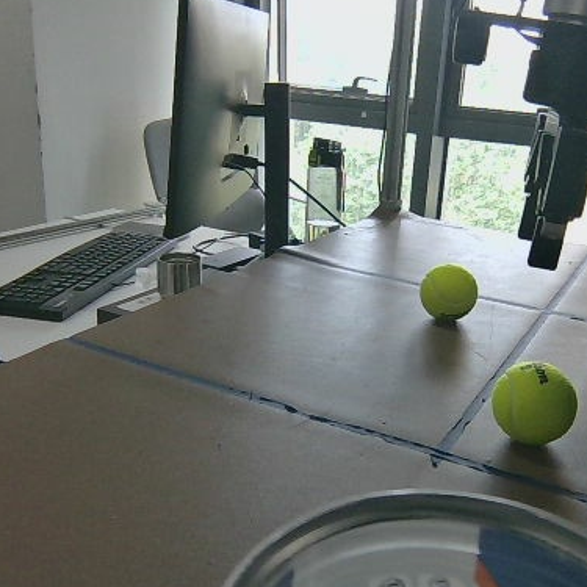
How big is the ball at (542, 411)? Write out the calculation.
Actual size: about 6.5 cm
Edge pixels: (504, 373), (564, 433)
Size in the image = sqrt((564 - 504)^2 + (433 - 373)^2) = 85 px
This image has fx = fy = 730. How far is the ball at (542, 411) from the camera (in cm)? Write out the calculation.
Distance from the camera = focal length * actual size / size in the image = 730 * 6.5 / 85 = 55.8 cm
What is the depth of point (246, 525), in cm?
47.2
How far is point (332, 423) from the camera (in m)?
0.61
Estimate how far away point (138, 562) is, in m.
0.43
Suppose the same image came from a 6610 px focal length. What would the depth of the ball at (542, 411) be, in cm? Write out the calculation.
Distance from the camera = focal length * actual size / size in the image = 6610 * 6.5 / 85 = 505.5 cm
